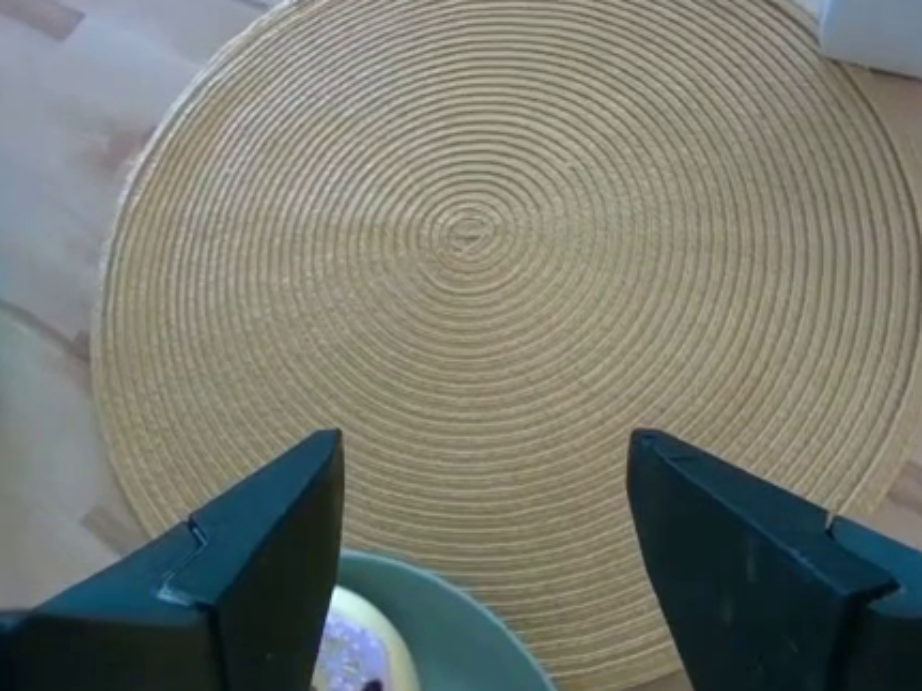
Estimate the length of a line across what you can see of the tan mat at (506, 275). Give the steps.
Physical size ≈ 36.2 cm
Opposite edges: (151, 137), (912, 434)
Size in the image = √((912 − 151)² + (434 − 137)²) = 817 px
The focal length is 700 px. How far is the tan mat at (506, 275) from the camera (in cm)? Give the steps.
Distance from the camera = focal length × physical size / size in the image = 700 × 36.2 / 817 = 31.0 cm
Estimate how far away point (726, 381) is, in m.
0.26
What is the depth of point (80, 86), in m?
0.38
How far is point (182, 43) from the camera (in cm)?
38.1
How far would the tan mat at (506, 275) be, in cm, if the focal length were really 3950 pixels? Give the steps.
Distance from the camera = focal length × physical size / size in the image = 3950 × 36.2 / 817 = 175.0 cm
